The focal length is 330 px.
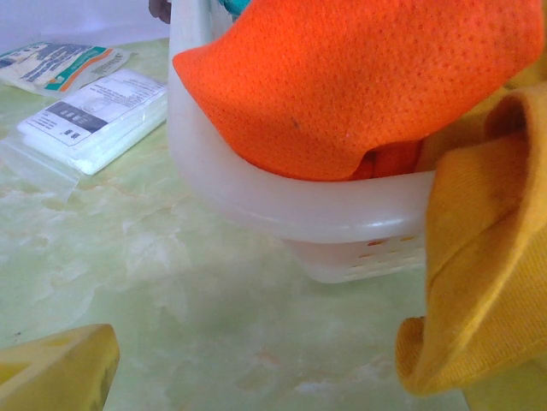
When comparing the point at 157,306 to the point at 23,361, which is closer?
the point at 23,361

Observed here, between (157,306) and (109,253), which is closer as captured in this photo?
(157,306)

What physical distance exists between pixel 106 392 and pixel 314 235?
2.84 inches

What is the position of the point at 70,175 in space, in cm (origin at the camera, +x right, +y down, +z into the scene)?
(-14.0, -2.0, 22.5)

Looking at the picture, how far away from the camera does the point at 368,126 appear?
0.075 metres

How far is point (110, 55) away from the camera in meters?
0.332

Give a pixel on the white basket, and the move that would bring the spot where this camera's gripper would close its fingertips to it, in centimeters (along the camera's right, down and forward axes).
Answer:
[282, 201], offset (0.0, -3.8, -1.3)

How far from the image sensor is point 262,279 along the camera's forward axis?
171 millimetres

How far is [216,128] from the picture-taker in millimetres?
86

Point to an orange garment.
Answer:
(367, 77)

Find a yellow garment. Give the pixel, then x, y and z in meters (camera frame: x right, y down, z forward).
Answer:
[479,257], at (0.037, 0.009, 0.060)

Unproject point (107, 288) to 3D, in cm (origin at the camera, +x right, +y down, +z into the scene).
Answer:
(-8.8, 4.3, 17.2)

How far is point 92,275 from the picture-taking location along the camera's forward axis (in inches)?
6.97

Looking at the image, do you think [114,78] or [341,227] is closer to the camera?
[341,227]

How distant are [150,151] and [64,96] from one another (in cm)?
12.0

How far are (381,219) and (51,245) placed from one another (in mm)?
193

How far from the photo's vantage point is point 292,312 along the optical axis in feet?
0.522

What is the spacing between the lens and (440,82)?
0.228 ft

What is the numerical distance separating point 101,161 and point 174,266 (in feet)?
0.334

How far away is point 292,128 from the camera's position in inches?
3.10
